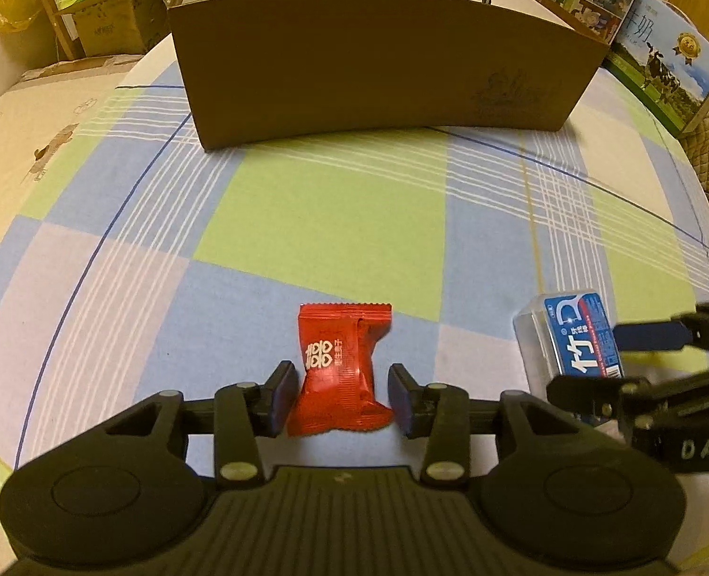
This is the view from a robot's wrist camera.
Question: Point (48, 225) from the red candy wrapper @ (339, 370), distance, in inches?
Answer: approx 9.7 inches

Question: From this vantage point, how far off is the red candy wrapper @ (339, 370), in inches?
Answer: 5.9 inches from the camera.

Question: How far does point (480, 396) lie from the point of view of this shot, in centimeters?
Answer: Somewhere near 17.7 centimeters.

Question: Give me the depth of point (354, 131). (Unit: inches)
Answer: The camera is 10.2 inches from point (354, 131).

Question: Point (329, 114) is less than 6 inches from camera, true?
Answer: no

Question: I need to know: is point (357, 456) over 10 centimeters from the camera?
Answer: yes

